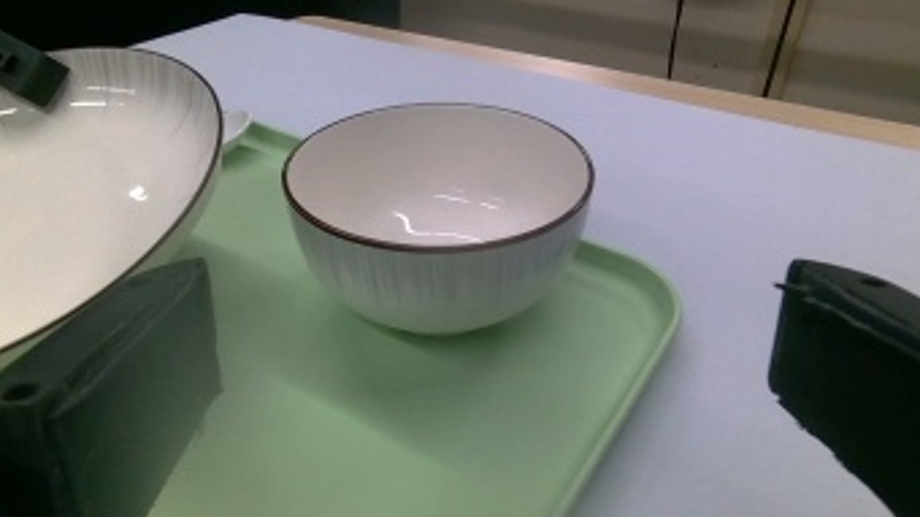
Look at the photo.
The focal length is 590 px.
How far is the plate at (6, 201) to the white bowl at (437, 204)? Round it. 19 cm
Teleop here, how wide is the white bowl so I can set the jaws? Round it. 10 cm
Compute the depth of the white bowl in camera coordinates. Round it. 28 cm
